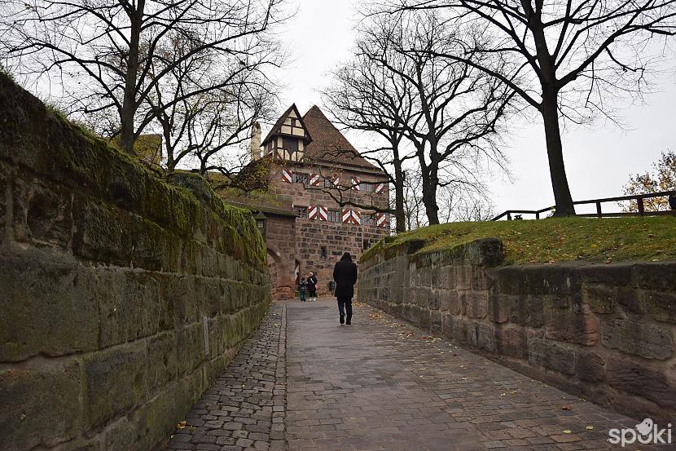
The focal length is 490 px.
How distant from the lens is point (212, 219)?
5262mm

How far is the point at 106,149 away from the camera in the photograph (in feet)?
8.34

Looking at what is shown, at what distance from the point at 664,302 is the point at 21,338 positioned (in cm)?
406

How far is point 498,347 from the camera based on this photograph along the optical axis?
6.18 metres

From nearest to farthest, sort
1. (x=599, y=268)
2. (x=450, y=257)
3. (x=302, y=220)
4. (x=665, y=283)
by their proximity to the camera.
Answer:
(x=665, y=283)
(x=599, y=268)
(x=450, y=257)
(x=302, y=220)

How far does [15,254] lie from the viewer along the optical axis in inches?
71.0

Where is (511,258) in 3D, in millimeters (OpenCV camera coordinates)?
(2316, 436, 6508)

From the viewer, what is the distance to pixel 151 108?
17.6m

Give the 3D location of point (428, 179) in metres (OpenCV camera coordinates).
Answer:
(3.97, -1.99, 21.27)

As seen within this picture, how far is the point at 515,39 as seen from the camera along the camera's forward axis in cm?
1335

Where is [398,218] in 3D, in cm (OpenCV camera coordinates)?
(280, -30, 2245)

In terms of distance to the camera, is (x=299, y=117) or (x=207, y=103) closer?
(x=207, y=103)

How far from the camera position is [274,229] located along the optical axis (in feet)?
91.3

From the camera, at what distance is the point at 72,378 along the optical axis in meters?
2.08

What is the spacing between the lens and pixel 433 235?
39.9 ft

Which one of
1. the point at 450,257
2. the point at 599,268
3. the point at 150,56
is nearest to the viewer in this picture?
the point at 599,268

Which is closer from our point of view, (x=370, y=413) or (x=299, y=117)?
(x=370, y=413)

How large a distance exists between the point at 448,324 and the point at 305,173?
28073 millimetres

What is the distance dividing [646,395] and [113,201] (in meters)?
4.05

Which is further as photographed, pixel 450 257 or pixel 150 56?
pixel 150 56

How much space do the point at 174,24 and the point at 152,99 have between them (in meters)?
7.39

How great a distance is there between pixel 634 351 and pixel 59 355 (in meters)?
4.05

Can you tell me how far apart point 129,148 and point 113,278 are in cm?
1135
